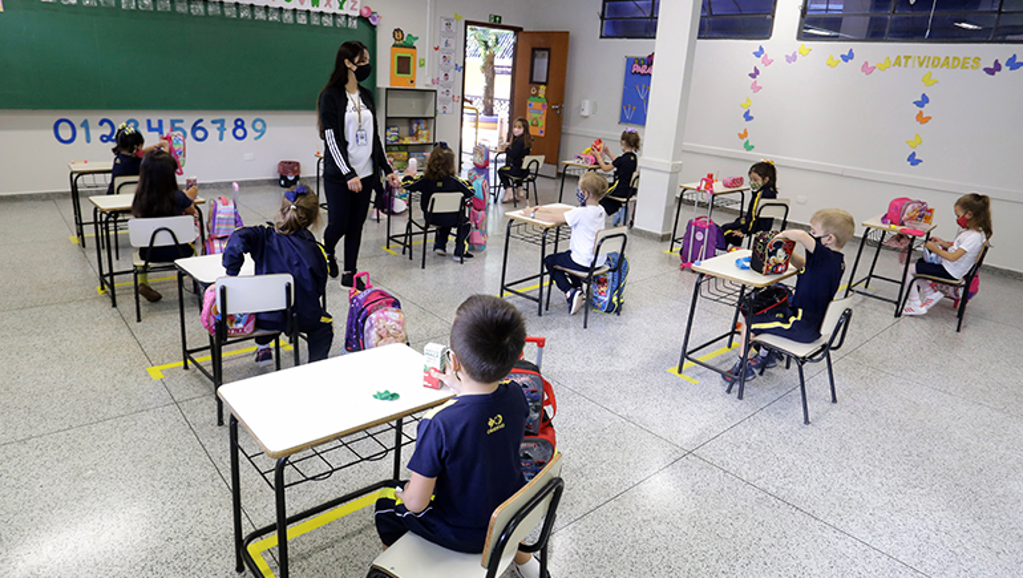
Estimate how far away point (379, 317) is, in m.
2.838
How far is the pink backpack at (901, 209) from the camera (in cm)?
527.0
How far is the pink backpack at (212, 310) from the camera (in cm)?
285.4
